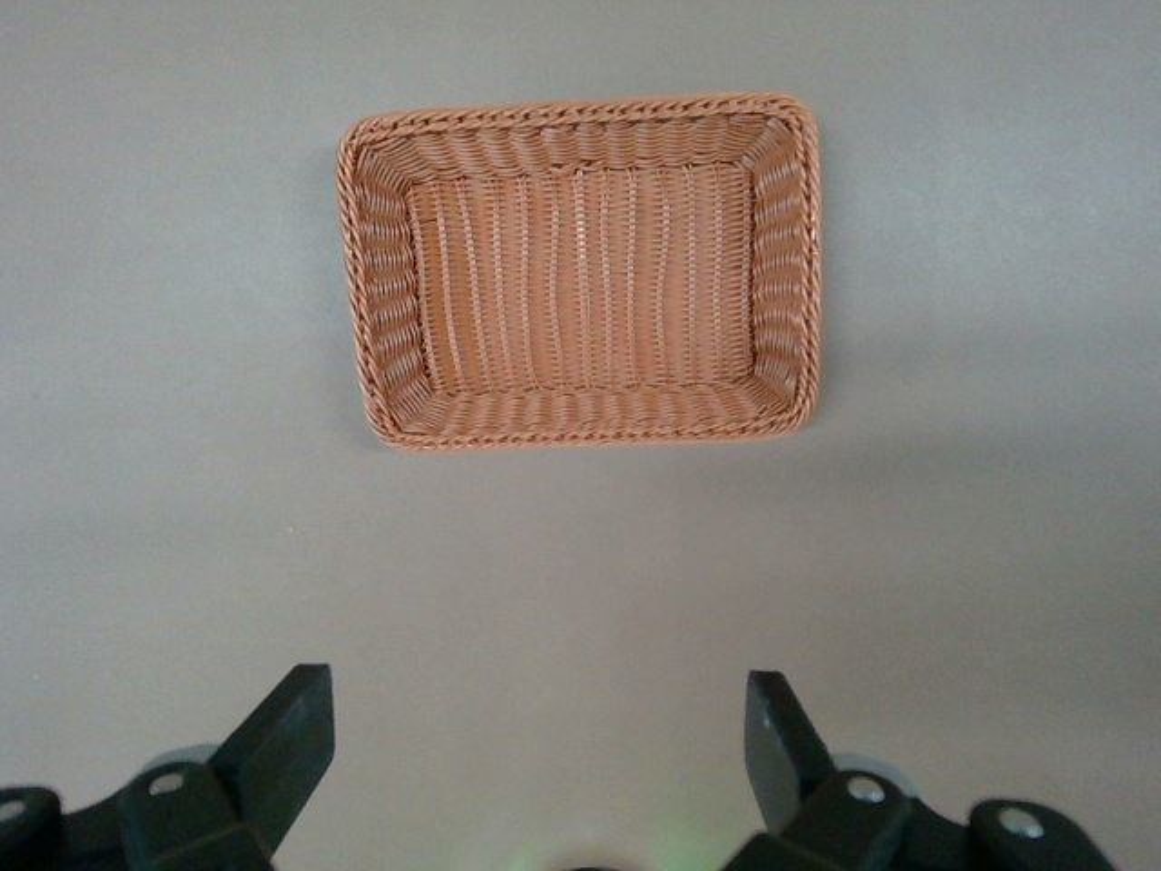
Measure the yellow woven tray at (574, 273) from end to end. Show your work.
True span ≈ 34.4 cm
Edge pixels: (349, 282), (818, 263)
Apparent span = √((818 - 349)² + (282 - 263)²) = 469 px
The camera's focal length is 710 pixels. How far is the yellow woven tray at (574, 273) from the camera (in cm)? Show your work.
Distance = focal length · true span / apparent span = 710 · 34.4 / 469 = 52.1 cm
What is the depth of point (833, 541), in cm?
61.5
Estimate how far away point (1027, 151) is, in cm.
54.7
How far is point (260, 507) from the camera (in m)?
0.624
